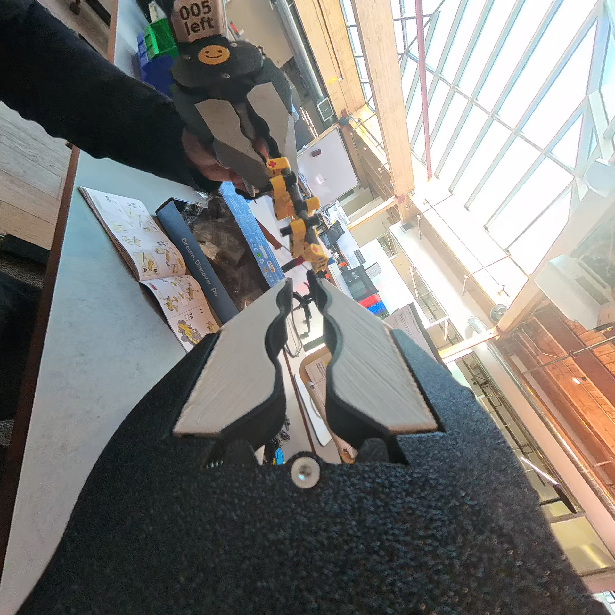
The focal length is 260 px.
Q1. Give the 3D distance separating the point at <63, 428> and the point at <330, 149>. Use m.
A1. My estimate is 3.518 m.

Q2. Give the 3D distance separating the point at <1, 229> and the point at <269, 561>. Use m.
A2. My estimate is 1.425 m.

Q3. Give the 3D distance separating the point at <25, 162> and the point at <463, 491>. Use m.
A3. My estimate is 1.767 m.

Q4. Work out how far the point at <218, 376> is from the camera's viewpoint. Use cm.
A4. The depth is 7.7 cm.

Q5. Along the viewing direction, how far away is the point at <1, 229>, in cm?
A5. The depth is 91.6 cm.

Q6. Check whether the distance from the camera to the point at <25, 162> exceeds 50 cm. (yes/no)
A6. yes

